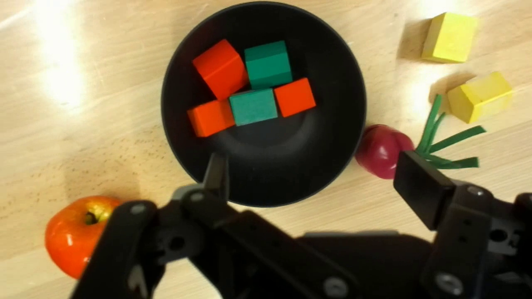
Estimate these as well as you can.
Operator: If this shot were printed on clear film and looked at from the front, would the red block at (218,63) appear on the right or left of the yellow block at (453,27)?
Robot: left
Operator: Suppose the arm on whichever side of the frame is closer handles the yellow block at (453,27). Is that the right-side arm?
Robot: yes
